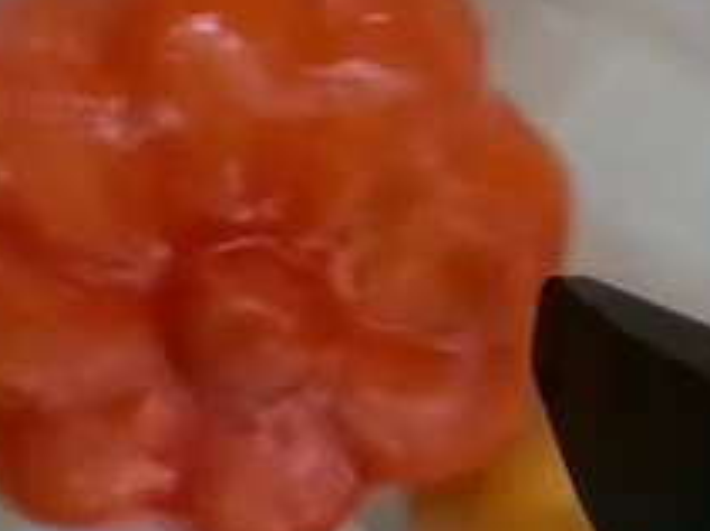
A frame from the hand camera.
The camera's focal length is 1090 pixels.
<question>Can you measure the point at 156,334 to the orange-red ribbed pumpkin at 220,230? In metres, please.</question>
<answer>Approximately 0.013 metres.</answer>
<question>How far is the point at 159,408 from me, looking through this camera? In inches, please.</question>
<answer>It's about 4.7 inches away.</answer>
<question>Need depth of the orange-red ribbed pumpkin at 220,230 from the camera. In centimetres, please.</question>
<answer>Estimated at 11.5 centimetres.</answer>
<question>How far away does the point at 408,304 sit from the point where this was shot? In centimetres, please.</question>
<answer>12.3 centimetres from the camera.</answer>
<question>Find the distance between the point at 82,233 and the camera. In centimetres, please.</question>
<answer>Roughly 11.1 centimetres from the viewpoint.</answer>
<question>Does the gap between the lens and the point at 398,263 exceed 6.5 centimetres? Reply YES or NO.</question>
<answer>YES</answer>
